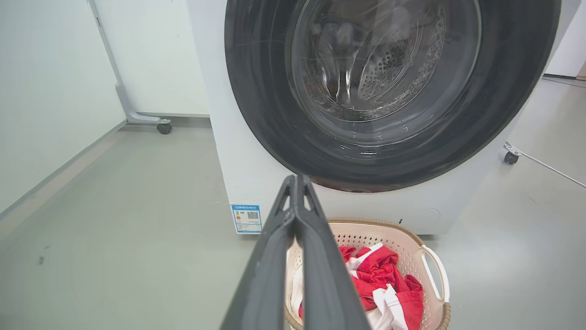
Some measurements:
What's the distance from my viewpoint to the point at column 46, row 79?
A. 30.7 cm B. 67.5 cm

B.

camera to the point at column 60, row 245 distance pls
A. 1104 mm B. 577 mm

B.

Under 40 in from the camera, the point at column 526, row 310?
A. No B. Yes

B.

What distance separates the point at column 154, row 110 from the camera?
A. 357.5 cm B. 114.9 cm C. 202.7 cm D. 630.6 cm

B.

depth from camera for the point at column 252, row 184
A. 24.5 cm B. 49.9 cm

B.

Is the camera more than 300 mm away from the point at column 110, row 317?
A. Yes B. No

A.

